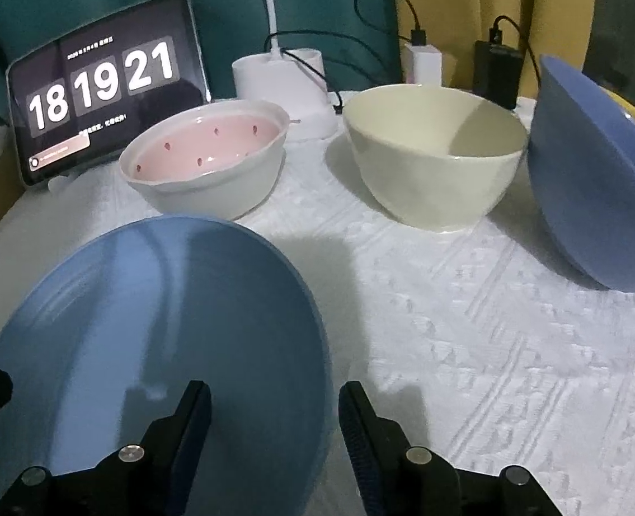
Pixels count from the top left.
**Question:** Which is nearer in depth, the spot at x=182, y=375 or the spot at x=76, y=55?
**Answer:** The spot at x=182, y=375, it seems.

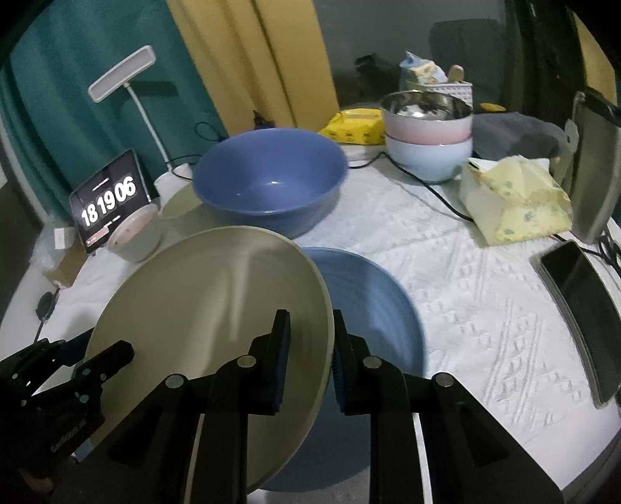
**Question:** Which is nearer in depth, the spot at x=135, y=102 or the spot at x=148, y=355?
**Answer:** The spot at x=148, y=355, it seems.

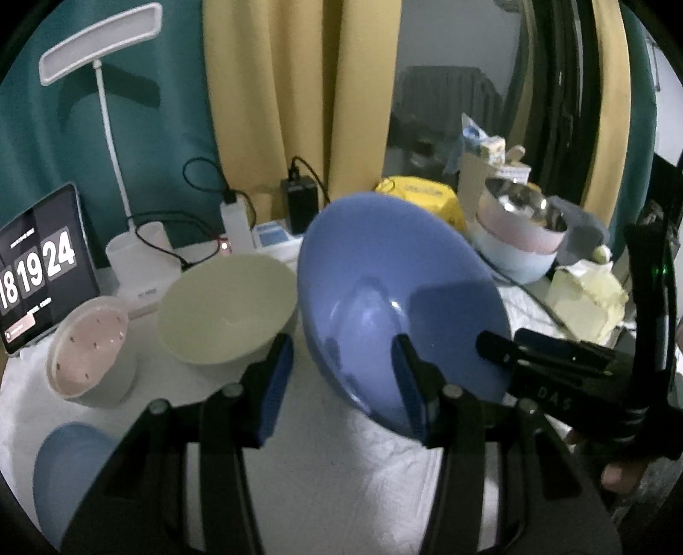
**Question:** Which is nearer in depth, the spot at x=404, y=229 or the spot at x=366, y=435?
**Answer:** The spot at x=366, y=435, it seems.

